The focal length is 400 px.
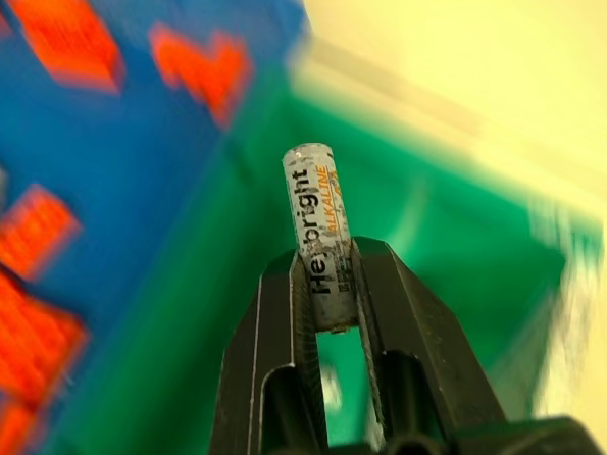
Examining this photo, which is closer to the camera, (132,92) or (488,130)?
(132,92)

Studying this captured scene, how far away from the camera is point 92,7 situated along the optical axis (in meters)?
0.19

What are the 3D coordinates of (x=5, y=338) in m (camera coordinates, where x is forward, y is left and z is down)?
(0.152, 0.118, 0.044)

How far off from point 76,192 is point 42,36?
81mm

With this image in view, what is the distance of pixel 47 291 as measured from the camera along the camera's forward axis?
0.16 meters

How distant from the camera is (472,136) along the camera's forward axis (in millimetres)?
246

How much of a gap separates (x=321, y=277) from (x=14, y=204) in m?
0.15

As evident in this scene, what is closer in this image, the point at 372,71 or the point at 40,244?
the point at 40,244

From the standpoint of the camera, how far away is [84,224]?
0.18 metres

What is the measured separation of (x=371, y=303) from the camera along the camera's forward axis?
0.07m

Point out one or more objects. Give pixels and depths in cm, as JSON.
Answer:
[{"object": "battery", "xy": [315, 192], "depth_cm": 9.8}]

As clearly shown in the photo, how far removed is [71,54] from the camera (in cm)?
19.2

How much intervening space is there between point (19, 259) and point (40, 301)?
0.81 inches

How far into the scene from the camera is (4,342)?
0.15 meters

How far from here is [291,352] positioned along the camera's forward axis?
0.206ft

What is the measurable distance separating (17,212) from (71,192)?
0.077ft

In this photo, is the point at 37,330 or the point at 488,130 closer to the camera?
the point at 37,330

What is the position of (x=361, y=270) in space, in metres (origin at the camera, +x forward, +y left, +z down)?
(0.080, -0.011, 0.009)
